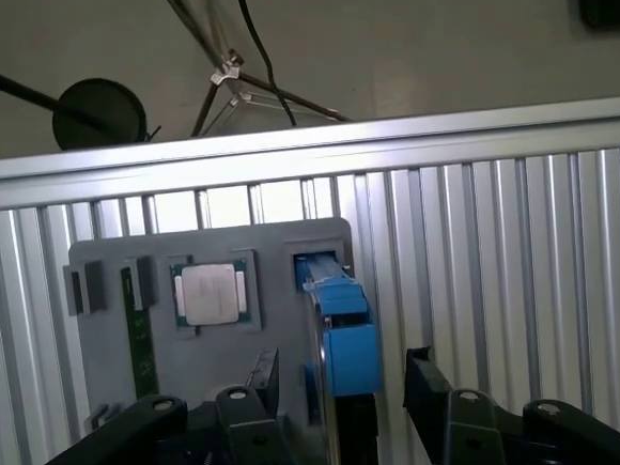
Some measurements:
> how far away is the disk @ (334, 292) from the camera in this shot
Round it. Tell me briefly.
Somewhere near 17 cm.
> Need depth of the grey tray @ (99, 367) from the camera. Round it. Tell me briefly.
Somewhere near 31 cm.
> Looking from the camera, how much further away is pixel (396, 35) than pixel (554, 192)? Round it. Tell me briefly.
By about 79 cm.
